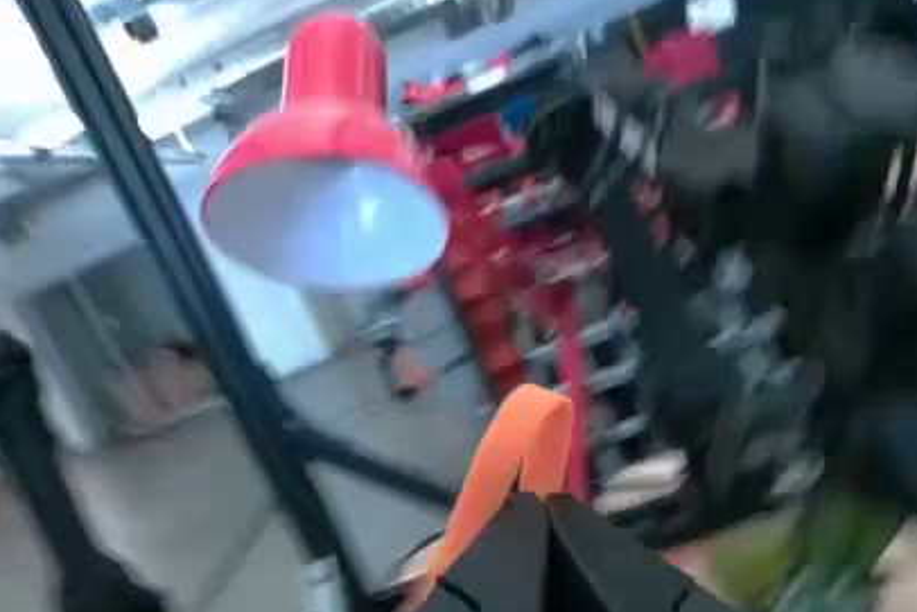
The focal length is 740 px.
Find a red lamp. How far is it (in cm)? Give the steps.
Position in the image: (324, 211)
Edges: (260, 118), (449, 229)
Apparent span = sqrt((449 - 260)^2 + (229 - 118)^2) = 219 px
Real span ≈ 10.3 cm
Depth = focal length * real span / apparent span = 740 * 10.3 / 219 = 34.8 cm
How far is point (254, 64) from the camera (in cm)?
418.1
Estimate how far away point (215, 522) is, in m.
3.974
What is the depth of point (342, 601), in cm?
66.8
